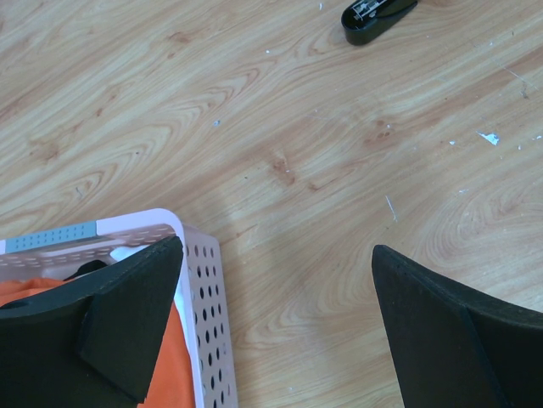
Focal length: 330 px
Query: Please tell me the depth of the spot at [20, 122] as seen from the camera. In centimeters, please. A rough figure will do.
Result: 37 cm
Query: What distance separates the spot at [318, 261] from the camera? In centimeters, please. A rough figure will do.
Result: 27 cm
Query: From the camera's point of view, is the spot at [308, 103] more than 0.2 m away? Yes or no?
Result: Yes
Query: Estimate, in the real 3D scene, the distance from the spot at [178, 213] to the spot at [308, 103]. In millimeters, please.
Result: 155 mm
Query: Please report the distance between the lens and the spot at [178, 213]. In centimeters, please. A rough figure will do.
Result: 31 cm
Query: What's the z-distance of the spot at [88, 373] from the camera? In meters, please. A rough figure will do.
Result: 0.08 m
